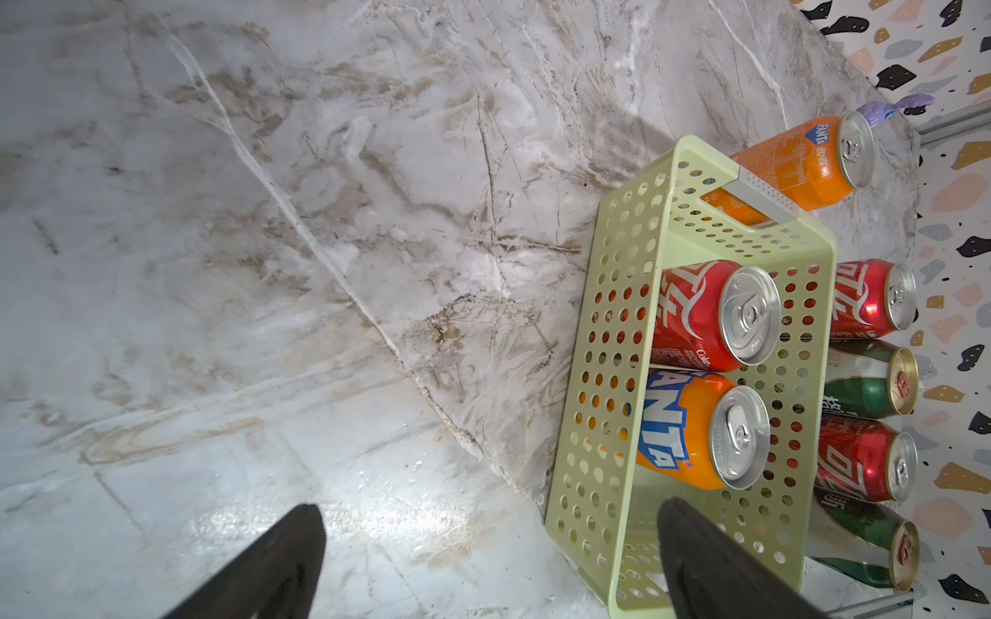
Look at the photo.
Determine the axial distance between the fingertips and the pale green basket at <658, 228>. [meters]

about 0.163 m

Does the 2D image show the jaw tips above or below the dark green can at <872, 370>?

below

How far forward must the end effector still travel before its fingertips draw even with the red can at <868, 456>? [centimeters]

about 14.7 cm

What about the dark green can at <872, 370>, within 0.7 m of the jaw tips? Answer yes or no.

yes

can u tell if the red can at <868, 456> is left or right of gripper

right

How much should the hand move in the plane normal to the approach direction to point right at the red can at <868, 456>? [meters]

right: 0.314 m / down: 0.134 m

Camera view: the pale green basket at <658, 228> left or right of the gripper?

right

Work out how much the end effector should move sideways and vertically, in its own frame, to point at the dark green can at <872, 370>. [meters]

right: 0.317 m / down: 0.075 m

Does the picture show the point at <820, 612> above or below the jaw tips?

below

